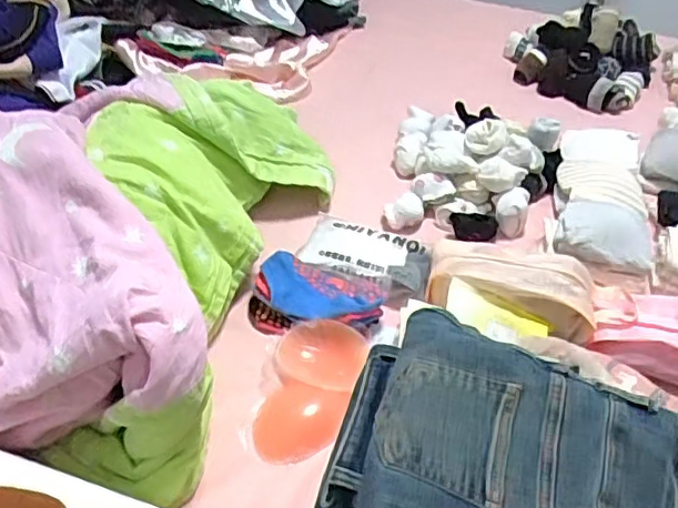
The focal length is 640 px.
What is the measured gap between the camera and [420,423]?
506 mm

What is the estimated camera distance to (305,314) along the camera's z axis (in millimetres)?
855

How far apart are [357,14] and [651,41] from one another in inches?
27.42

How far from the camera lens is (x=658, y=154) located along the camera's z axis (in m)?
1.05

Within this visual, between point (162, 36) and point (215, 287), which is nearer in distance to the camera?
point (215, 287)

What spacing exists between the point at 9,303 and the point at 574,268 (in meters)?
0.68

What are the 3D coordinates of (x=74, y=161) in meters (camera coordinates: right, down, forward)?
(-0.307, -0.108, 0.758)

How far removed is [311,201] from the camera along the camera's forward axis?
1.04 meters

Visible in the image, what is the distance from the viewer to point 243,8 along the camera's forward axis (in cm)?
140.0

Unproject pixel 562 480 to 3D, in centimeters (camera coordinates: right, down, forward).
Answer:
(18.0, 18.4, 51.0)

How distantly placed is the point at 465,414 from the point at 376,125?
1.11 metres

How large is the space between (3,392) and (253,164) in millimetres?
494

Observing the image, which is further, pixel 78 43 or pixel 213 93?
pixel 78 43

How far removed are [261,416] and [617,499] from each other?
1.388ft

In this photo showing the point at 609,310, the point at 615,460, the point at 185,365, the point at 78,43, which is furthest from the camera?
the point at 78,43

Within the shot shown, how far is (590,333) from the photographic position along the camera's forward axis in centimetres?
79.8

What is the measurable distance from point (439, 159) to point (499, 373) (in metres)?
0.54

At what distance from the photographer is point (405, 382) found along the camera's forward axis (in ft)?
1.77

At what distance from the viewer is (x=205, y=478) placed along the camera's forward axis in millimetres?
740

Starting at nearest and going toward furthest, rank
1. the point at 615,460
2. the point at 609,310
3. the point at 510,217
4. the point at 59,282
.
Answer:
the point at 615,460 < the point at 59,282 < the point at 609,310 < the point at 510,217

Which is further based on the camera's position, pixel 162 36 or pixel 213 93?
pixel 162 36

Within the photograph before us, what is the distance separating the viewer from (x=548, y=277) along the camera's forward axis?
0.81m

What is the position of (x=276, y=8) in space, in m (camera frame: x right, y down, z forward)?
(-0.138, -0.547, 1.430)
